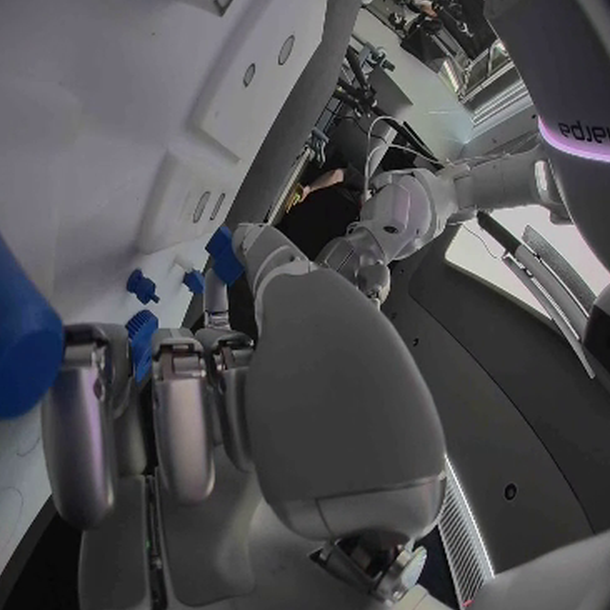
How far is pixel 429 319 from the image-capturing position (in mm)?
2237

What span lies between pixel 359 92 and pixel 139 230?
84.5 centimetres

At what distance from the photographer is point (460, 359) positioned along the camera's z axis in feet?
5.570

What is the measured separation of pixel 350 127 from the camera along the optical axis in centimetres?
136.4

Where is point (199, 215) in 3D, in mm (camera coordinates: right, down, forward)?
(-85, -60, 166)

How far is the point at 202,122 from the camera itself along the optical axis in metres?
0.099

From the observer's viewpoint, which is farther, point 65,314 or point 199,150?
point 199,150

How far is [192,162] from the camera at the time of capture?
11.4 centimetres

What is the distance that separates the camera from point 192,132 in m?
0.104

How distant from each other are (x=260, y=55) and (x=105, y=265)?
138 millimetres

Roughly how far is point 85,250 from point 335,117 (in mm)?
1702

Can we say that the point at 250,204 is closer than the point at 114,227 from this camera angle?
No

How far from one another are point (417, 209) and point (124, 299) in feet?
1.184

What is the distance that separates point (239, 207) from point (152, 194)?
0.803ft

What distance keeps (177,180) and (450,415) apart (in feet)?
6.896

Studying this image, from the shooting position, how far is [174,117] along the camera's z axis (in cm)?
8.2

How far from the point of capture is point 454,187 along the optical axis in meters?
0.419

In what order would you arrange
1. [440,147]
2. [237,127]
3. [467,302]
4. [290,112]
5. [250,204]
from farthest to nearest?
[440,147]
[467,302]
[250,204]
[290,112]
[237,127]

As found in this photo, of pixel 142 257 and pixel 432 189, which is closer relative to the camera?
pixel 142 257

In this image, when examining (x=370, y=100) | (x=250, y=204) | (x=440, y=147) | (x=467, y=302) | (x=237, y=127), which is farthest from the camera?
(x=440, y=147)

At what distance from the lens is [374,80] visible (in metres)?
1.138

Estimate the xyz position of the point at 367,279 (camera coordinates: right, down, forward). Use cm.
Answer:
(8.4, -2.7, 29.7)

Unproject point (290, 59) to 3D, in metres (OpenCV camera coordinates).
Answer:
(-0.005, -0.171, 0.152)
